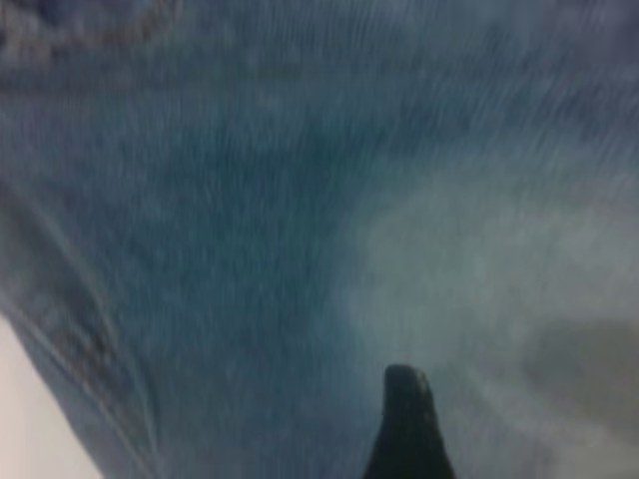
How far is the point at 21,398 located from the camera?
0.24m

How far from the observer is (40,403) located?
0.794 ft

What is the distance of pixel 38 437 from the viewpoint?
0.24 m

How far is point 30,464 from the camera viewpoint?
0.24m
